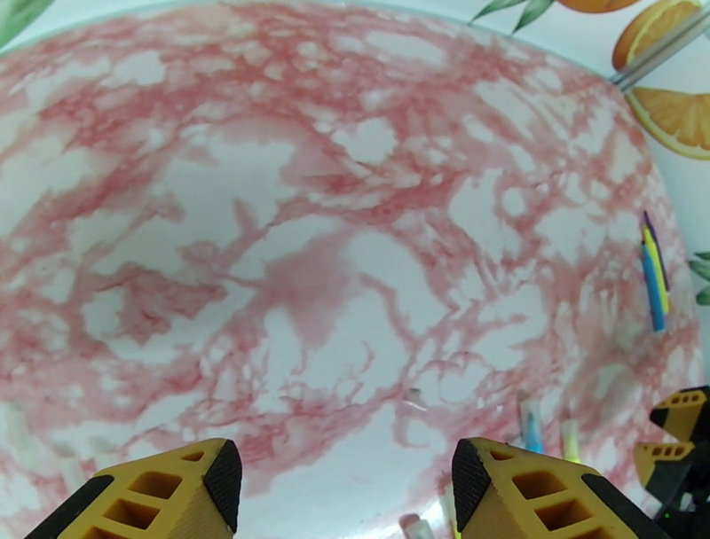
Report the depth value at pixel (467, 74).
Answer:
Approximately 32.0 cm.
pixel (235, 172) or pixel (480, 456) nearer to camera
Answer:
Pixel (480, 456).
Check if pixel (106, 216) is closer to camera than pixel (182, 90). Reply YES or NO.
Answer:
YES.
